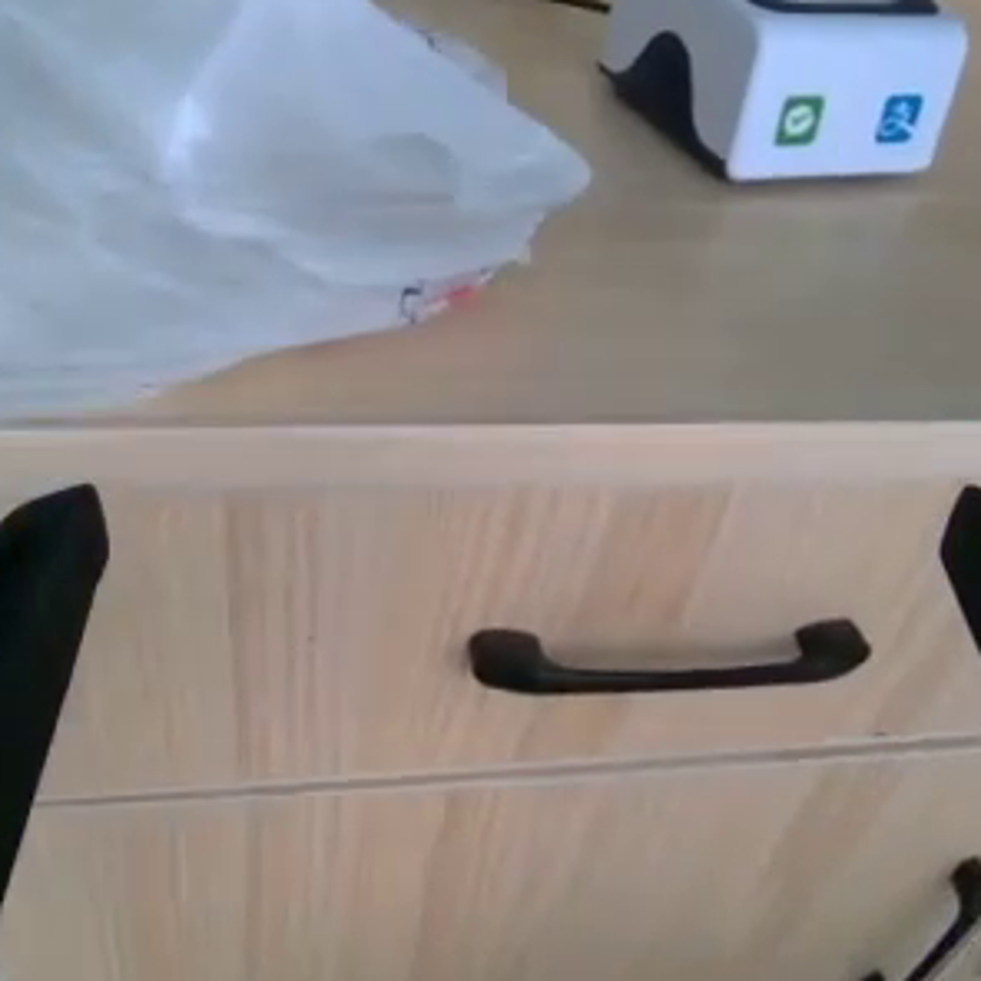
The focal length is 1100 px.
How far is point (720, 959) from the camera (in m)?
0.491
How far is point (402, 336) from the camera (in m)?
0.285
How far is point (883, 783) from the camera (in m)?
0.409
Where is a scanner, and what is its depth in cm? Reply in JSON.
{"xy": [777, 71], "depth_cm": 34.8}
